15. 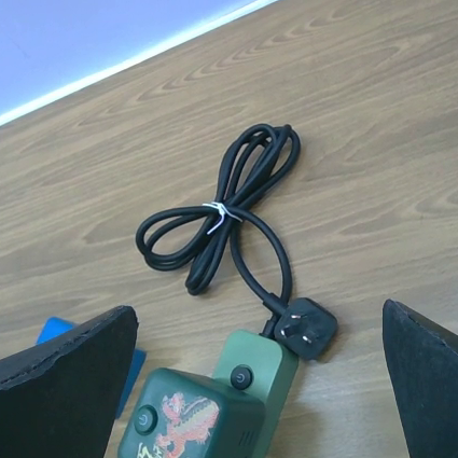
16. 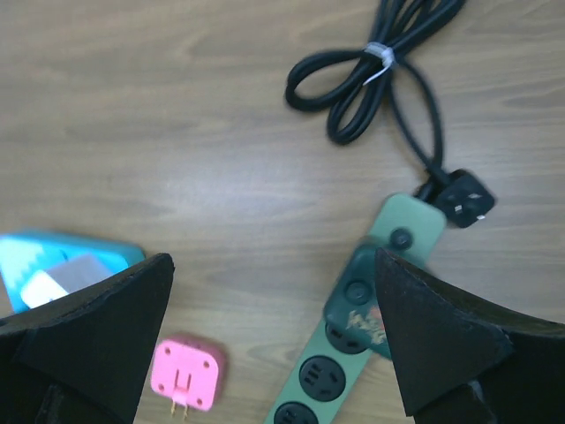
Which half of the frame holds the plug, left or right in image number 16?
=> right
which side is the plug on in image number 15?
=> right
